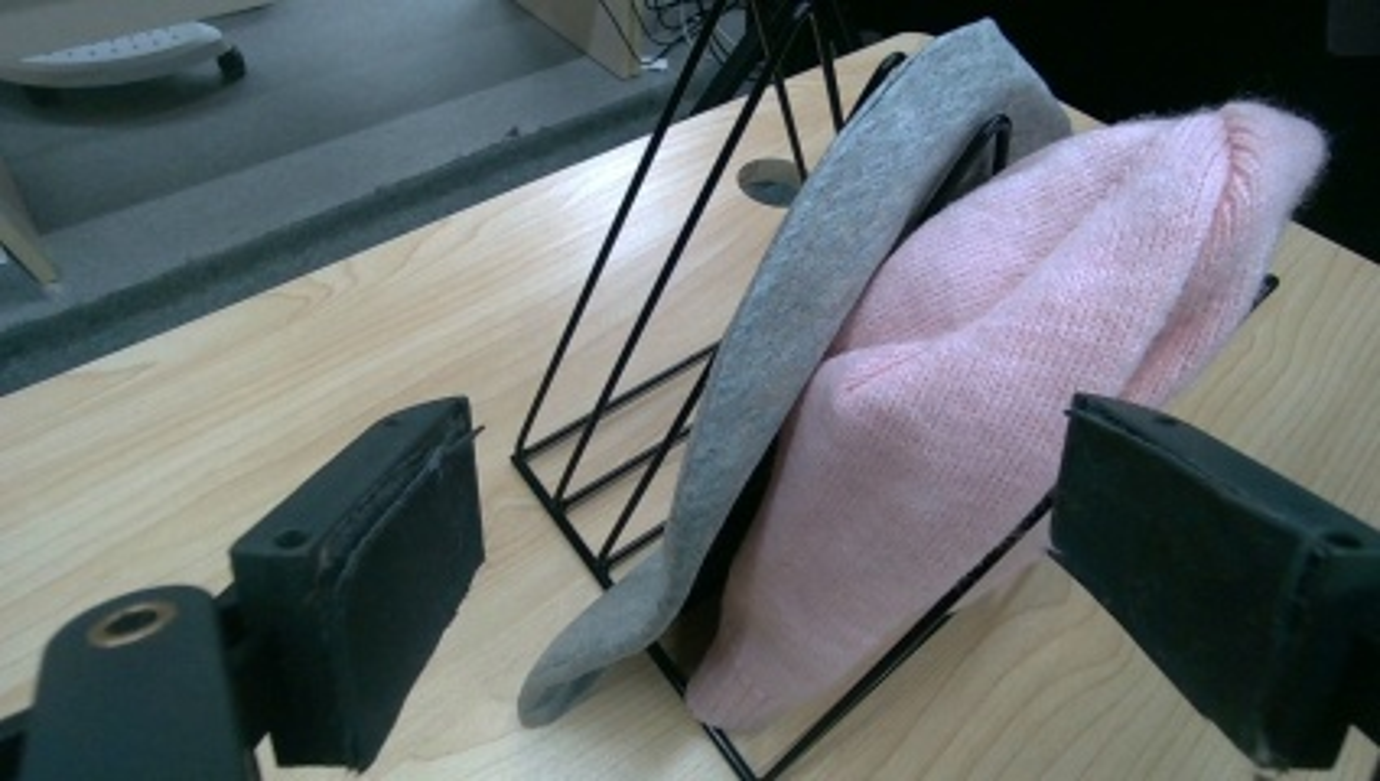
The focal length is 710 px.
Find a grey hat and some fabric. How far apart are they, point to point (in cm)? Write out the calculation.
Grey hat: pixel (965, 82), depth ≈ 15.4 cm
Fabric: pixel (1072, 284), depth ≈ 12.7 cm
Gap across the image ≈ 4.9 cm
Depth gap = 15.4 - 12.7 = 2.7 cm
Distance = √(gap across the image² + depth gap²) = √(4.9² + 2.7²) = 5.6 cm
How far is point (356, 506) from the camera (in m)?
0.069
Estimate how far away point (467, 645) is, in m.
0.252
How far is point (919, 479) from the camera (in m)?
0.139
